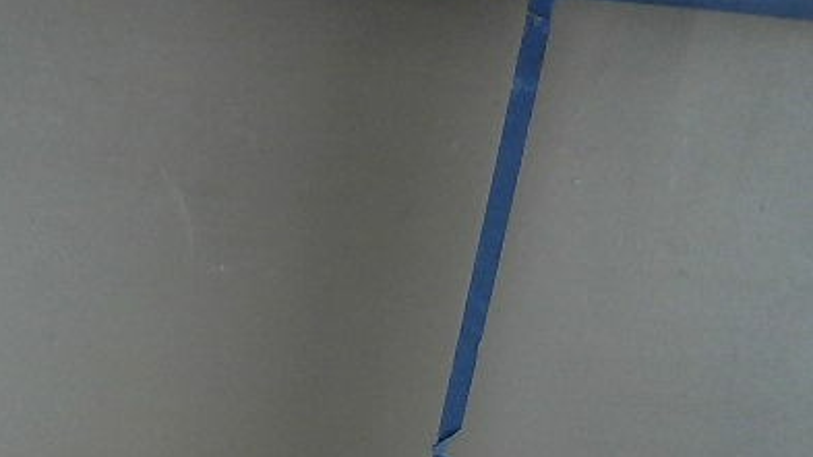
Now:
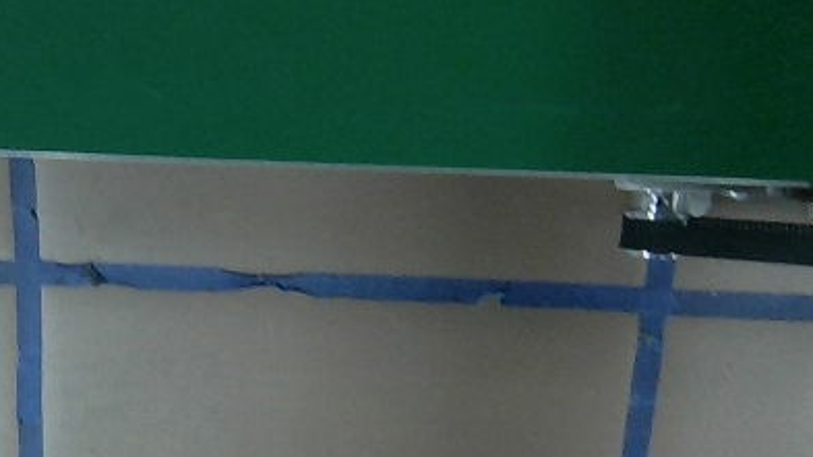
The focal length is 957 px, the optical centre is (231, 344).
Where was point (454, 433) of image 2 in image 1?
[340, 113]
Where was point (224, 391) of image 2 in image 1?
[108, 60]
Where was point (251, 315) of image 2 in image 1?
out of view
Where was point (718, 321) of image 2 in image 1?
[604, 3]
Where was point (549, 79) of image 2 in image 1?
out of view
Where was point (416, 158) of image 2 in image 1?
out of view
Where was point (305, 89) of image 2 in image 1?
out of view
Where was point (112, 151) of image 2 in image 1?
out of view
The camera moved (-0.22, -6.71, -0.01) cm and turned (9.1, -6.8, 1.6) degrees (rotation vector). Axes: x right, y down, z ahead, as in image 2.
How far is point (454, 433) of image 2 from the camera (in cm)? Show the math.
Match in image 1: (340, 113)
Lens distortion: small
Without the rotation = (340, 113) rotated by (-9.1, 6.8, -1.6) degrees = (449, 262)
Shift in y = 262 - 433 = -171 px
Pixels from centre = 262 - 344 = -82 px
Depth = (focal length * move down - pixels from centre * move ahead) / shift = (957 * (-6.71) - (-82) * (-0.01)) / (-171) = (-6421.47 - 0.82) / (-171) = -6422.29 / (-171) = 37.6 cm
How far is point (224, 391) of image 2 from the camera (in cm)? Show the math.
Match in image 1: (108, 60)
Lens distortion: small
Without the rotation = (108, 60) rotated by (-9.1, 6.8, -1.6) degrees = (219, 223)
Shift in y = 223 - 391 = -168 px
Pixels from centre = 223 - 344 = -121 px
Depth = (focal length * move down - pixels from centre * move ahead) / shift = (957 * (-6.71) - (-121) * (-0.01)) / (-168) = (-6421.47 - 1.21) / (-168) = -6422.68 / (-168) = 38.2 cm
